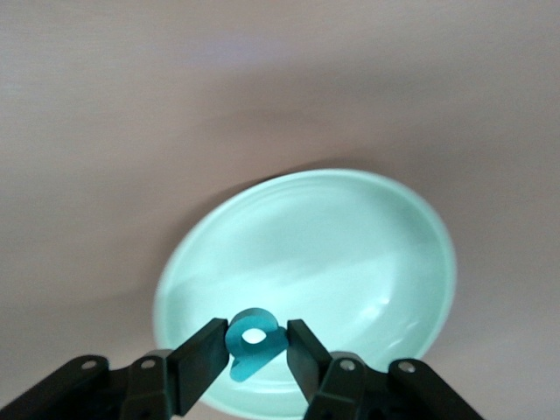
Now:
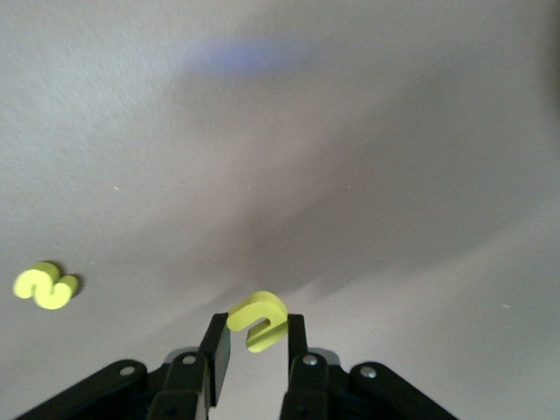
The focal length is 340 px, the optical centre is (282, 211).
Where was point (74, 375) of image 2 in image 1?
out of view
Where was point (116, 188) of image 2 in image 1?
out of view
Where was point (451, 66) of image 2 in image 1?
[66, 307]
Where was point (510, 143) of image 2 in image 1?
[121, 358]
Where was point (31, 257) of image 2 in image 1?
out of view
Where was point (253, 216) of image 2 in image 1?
out of view
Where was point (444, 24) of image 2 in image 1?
[59, 283]
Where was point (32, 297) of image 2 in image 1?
out of view
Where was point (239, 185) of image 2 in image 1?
out of view
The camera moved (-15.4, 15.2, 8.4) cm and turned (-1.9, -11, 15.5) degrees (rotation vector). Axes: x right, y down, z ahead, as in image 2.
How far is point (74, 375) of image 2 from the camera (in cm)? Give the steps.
Same point in image 1: out of view, so can't triangulate
Depth by eye ≈ 19.8 cm
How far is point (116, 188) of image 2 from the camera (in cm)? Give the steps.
Same point in image 1: out of view, so can't triangulate
Depth by eye ≈ 16.1 cm
